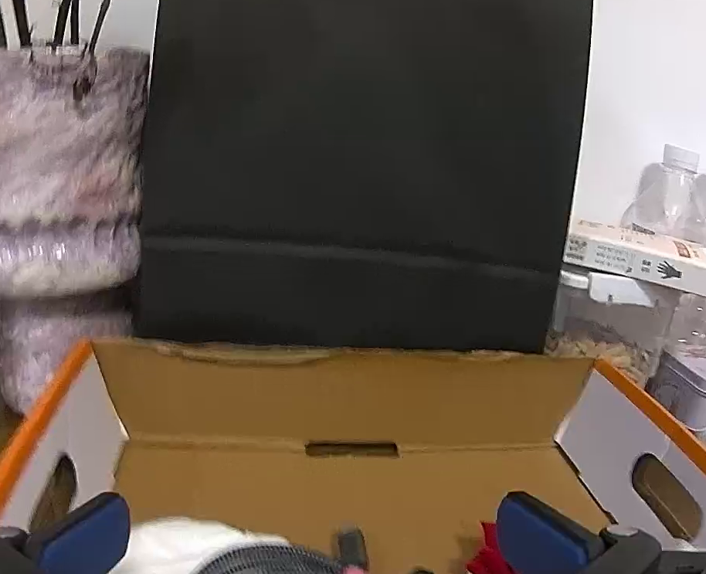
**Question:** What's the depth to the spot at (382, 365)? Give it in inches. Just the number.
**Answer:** 13.1

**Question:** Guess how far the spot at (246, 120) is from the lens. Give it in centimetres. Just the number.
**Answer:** 30.5

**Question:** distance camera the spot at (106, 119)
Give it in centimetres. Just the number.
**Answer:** 29.2

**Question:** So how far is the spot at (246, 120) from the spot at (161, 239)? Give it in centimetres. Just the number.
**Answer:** 8.3

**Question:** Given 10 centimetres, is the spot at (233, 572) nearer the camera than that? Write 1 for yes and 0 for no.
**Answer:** 0

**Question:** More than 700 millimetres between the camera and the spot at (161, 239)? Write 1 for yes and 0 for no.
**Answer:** 0

